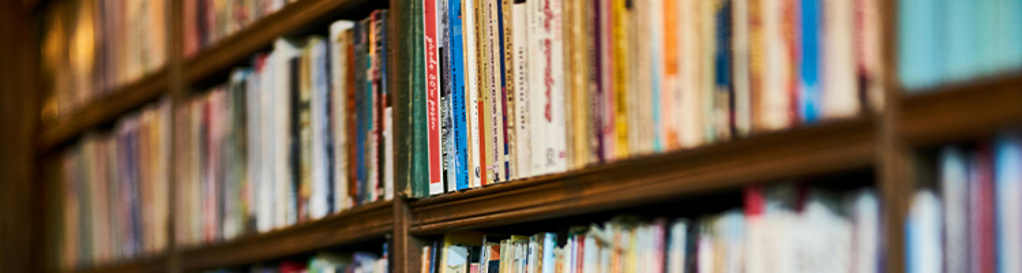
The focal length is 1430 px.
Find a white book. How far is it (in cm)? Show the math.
Position in the image: (284, 133)
Edges: (282, 40), (284, 225)
Apparent span = √((284 − 282)² + (225 − 40)²) = 185 px
Real span ≈ 23.9 cm
Depth = focal length × real span / apparent span = 1430 × 23.9 / 185 = 184.7 cm
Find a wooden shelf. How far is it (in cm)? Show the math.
Position in the image: (656, 179)
Edges: (414, 220), (872, 138)
Apparent span = √((872 − 414)² + (220 − 138)²) = 465 px
Real span ≈ 44.2 cm
Depth = focal length × real span / apparent span = 1430 × 44.2 / 465 = 135.9 cm
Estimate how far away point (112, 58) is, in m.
2.322
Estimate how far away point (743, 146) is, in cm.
129.8
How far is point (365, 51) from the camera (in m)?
1.696
